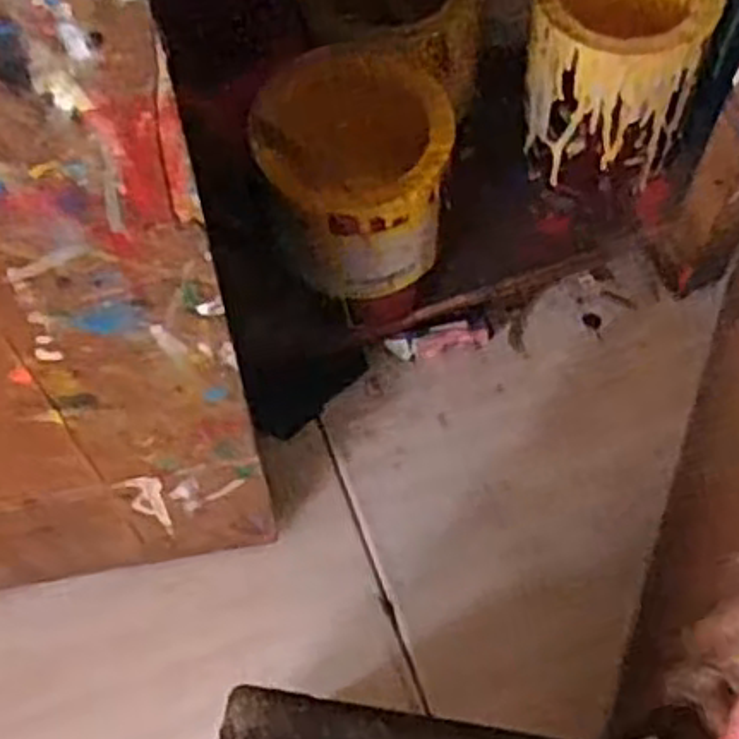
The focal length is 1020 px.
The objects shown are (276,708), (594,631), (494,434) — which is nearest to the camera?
(276,708)

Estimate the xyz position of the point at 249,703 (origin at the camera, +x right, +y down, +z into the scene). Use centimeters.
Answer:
(-4.8, 13.5, 41.2)

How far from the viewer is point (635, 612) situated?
59.3cm

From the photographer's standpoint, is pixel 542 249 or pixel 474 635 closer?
pixel 474 635

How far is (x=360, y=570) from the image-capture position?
0.621 metres

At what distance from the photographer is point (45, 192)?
0.314m

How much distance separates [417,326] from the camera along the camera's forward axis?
2.200 ft

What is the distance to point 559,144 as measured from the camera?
63.6 cm

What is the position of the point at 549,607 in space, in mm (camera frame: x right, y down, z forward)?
(108, 143, 603)

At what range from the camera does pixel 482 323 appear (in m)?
0.675

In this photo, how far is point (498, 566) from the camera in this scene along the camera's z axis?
2.025ft

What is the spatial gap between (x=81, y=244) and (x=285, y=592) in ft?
1.100

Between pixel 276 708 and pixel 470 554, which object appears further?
pixel 470 554

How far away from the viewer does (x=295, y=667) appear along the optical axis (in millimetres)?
596

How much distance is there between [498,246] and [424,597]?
0.755ft

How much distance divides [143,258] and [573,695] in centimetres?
37.7

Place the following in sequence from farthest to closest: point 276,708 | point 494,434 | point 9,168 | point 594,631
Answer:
point 494,434 → point 594,631 → point 276,708 → point 9,168

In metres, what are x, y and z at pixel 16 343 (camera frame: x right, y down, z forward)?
(-0.129, -0.009, 0.384)

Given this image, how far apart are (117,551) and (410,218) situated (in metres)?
0.252

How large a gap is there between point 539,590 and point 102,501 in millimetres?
260

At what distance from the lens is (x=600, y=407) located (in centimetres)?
66.0

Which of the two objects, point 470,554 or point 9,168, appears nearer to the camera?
point 9,168

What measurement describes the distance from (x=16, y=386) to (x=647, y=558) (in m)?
0.380
